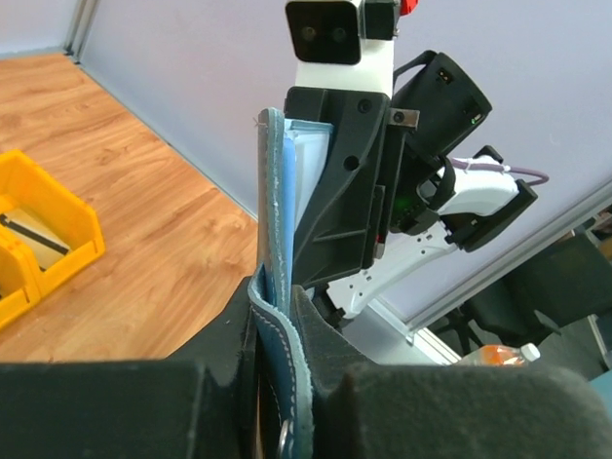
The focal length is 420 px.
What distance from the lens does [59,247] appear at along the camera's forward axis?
0.58 meters

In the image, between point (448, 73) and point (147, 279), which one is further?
point (147, 279)

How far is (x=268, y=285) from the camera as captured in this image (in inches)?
4.39

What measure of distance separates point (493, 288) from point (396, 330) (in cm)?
175.5

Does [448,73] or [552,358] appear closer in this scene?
[448,73]

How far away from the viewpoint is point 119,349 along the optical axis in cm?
54.8

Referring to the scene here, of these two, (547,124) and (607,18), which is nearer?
(607,18)

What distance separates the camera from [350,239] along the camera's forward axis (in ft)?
0.79

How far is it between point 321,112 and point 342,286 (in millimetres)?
439

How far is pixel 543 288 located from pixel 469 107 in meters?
2.49

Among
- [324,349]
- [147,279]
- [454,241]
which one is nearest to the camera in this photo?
[324,349]

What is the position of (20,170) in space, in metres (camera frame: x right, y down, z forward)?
(-0.394, -0.082, 0.553)

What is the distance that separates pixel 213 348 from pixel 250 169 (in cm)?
89.7

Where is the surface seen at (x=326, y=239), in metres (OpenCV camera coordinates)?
(0.010, 0.005, 0.218)

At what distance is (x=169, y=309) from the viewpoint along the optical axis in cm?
63.8

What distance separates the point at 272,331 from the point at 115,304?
57.0cm

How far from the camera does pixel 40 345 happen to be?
1.603 ft

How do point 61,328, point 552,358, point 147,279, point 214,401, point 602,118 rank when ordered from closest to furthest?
1. point 214,401
2. point 61,328
3. point 147,279
4. point 602,118
5. point 552,358

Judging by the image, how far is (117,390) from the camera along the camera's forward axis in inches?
1.24

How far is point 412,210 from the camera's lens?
1.206 ft

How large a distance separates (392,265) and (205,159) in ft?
1.80

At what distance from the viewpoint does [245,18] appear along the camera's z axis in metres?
0.81

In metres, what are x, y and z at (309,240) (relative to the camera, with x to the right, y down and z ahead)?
(0.001, 0.005, 0.205)
